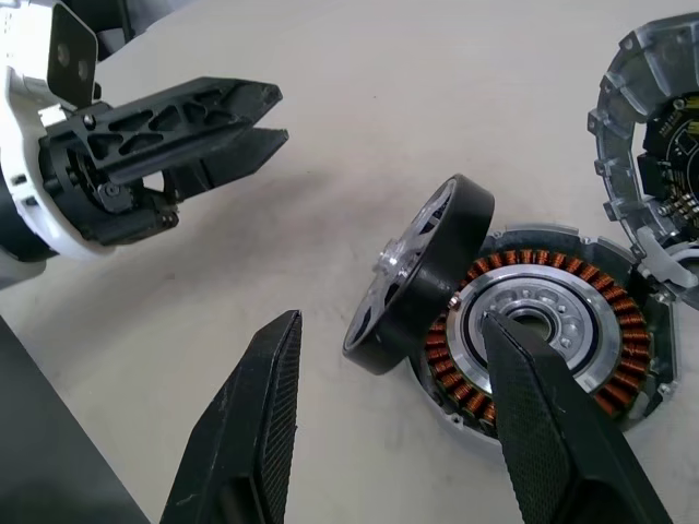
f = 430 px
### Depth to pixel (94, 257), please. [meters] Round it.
Roughly 0.18 m from the viewpoint.

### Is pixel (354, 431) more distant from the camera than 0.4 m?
no

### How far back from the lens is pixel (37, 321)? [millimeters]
Somewhere near 272 mm.

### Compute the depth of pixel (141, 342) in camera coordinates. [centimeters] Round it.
Pixel (141, 342) sits about 23 cm away.

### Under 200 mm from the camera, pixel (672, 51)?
yes

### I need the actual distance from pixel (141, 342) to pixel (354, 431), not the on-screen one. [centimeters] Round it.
Approximately 14 cm.

